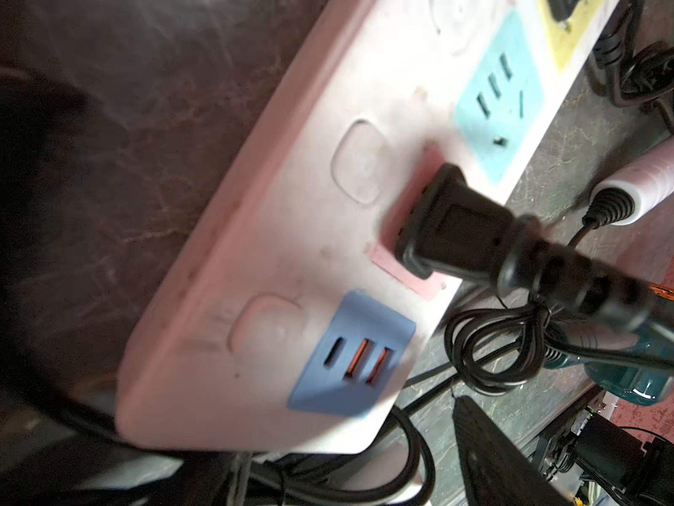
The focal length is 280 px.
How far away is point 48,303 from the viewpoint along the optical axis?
7.0 centimetres

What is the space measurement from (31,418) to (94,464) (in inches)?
0.86

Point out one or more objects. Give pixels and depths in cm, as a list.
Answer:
- pink socket (408, 270): 8.0 cm

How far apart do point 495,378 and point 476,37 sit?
0.127 metres

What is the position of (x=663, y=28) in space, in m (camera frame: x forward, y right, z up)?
(0.186, 0.232, 0.149)

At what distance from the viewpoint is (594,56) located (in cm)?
15.1

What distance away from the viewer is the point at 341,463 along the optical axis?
0.126 metres

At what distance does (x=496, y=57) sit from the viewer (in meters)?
0.075

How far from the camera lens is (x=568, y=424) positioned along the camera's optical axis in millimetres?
347

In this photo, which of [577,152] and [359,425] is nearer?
[359,425]

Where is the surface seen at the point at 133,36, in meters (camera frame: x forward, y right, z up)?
(0.063, -0.043, 0.043)

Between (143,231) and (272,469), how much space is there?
3.30 inches

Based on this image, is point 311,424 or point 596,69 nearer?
point 311,424

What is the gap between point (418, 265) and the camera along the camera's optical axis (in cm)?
7.7

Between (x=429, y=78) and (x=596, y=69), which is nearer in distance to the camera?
(x=429, y=78)

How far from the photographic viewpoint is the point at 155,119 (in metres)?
0.069

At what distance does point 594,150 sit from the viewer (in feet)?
0.611

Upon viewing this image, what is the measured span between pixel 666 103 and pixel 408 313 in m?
0.302
